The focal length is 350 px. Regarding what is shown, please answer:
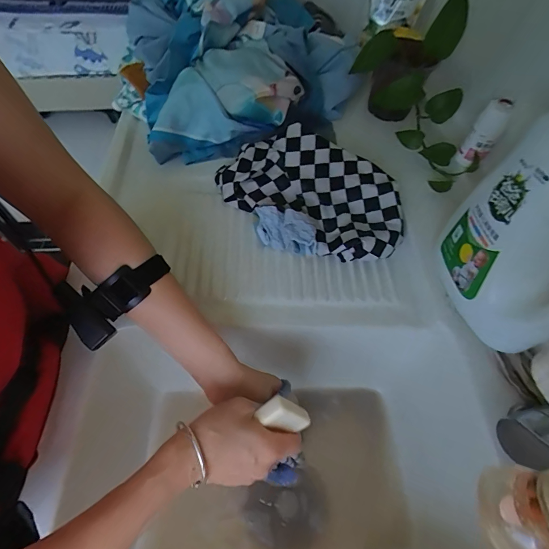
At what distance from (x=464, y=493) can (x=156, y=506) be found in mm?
391

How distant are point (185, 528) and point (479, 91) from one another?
88.2cm

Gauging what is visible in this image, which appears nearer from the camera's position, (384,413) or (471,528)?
(471,528)

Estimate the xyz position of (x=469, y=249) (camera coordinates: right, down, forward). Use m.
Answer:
(0.224, -0.029, 0.405)

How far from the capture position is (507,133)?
52.6 centimetres

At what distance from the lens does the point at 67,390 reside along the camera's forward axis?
382 mm

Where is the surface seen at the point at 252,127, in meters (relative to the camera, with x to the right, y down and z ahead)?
(-0.035, -0.242, 0.573)

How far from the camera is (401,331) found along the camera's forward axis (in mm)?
458

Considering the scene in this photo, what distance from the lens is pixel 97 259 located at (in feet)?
1.015

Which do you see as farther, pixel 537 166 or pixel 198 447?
pixel 537 166

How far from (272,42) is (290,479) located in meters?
0.700

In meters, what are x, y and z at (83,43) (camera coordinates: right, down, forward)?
(-1.103, -1.334, 2.010)

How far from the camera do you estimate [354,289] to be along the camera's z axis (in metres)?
0.480

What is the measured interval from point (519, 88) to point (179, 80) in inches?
22.57

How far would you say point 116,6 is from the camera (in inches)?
88.01

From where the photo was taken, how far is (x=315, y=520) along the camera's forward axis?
1.550 ft

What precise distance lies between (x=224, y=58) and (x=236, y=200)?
0.764ft

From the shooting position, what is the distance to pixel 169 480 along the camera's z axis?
26.5 cm

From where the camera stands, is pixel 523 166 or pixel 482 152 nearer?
pixel 523 166

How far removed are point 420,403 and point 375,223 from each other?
0.848 feet

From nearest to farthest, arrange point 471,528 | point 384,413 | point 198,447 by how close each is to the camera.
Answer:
point 198,447 → point 471,528 → point 384,413

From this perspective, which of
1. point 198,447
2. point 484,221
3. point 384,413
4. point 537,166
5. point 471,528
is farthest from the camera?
point 384,413

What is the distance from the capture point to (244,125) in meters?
0.571
